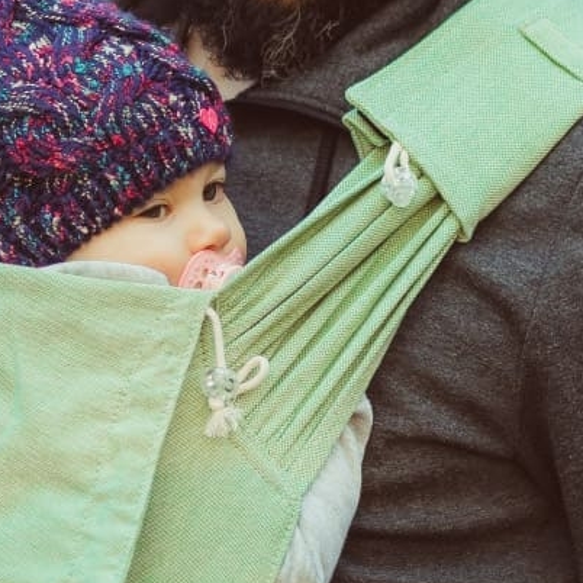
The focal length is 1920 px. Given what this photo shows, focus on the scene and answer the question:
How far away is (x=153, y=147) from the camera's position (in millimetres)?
2074

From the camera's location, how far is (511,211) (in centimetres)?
203

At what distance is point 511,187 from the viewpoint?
200 centimetres

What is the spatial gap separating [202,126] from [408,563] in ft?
1.73

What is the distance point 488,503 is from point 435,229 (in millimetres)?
305

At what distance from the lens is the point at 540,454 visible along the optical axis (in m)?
2.07

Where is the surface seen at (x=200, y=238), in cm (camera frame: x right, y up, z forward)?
(-10, 6, 207)

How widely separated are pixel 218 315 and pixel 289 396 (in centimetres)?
11

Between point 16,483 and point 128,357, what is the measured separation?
17 cm

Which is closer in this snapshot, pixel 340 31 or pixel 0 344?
pixel 0 344

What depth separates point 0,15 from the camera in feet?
7.03

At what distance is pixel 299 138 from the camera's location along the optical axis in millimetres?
2279

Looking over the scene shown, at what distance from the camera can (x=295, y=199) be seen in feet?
7.34

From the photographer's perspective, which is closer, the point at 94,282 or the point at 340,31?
the point at 94,282

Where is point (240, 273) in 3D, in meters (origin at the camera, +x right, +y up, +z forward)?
(-0.05, 0.02, 1.92)

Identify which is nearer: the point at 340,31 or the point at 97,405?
the point at 97,405

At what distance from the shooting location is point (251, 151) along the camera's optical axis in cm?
231

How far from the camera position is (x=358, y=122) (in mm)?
2082

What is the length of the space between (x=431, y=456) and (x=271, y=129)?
0.49m

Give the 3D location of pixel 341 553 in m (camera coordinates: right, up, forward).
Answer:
(0.05, -0.28, 2.04)

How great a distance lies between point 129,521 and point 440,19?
743 mm
